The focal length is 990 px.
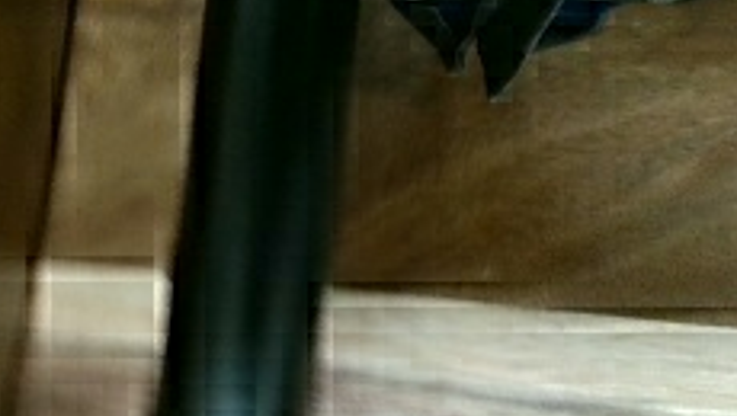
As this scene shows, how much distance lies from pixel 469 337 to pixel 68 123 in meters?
0.09

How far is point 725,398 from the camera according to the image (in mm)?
192

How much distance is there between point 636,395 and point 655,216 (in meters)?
0.04

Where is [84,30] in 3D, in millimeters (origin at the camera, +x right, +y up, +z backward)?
(-60, 38, -206)

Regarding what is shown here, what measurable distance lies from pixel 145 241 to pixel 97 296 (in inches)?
0.58

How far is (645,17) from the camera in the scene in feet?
0.68

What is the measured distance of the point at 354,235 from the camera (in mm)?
198

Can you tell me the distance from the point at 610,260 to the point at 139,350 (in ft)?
0.31

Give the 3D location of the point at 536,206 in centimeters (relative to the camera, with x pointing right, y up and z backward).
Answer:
(3.3, 0.0, -19.9)

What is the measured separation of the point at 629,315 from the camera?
0.20m

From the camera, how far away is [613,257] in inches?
7.75

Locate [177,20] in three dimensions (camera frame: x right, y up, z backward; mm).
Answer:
(-40, 39, -207)

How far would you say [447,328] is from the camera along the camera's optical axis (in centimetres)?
19.4

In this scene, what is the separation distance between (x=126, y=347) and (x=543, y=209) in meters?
0.09

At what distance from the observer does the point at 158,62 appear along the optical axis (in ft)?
0.67

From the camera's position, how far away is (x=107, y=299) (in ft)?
0.64

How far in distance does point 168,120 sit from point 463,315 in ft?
0.24

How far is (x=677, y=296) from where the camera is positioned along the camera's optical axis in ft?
0.64
